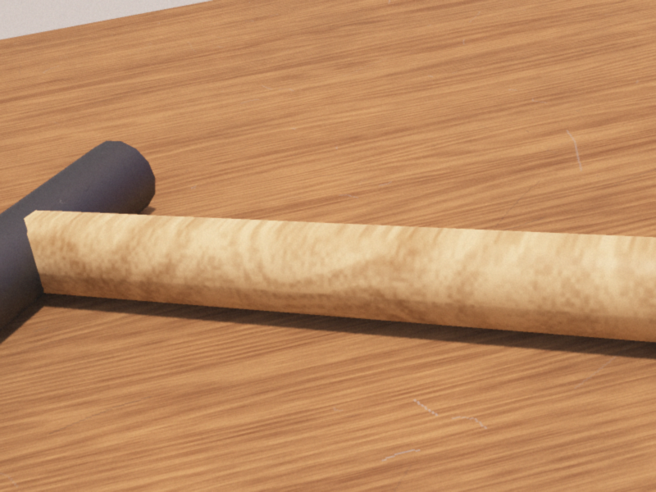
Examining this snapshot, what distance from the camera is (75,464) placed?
0.243 meters

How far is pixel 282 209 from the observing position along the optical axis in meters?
0.355

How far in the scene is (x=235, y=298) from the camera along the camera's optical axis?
0.285 meters

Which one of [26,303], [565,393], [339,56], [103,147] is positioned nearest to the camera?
[565,393]

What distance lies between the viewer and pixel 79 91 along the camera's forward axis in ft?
1.688

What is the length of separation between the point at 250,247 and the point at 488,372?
7.1 centimetres

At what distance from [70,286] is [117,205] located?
0.044m

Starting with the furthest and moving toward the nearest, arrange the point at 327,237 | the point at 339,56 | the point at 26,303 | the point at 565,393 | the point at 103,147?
the point at 339,56 > the point at 103,147 > the point at 26,303 > the point at 327,237 > the point at 565,393

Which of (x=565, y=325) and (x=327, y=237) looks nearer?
(x=565, y=325)

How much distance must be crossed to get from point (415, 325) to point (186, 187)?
0.137 m

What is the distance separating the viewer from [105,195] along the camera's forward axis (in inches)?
13.28

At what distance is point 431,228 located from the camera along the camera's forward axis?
0.269 metres

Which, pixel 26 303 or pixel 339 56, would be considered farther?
pixel 339 56

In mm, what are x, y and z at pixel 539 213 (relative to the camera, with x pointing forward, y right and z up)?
(325, 65, 10)

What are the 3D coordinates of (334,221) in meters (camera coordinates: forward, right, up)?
(0.341, 0.002, 0.008)

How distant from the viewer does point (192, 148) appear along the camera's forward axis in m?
0.420

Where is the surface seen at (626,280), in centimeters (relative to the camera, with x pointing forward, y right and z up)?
(24.1, 6.8, -0.8)

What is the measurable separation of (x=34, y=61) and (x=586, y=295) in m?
0.416

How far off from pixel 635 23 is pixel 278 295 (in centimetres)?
28.3

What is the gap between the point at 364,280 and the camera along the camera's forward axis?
26.6 centimetres

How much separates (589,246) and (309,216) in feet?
0.394

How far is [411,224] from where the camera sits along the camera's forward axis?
0.331 metres
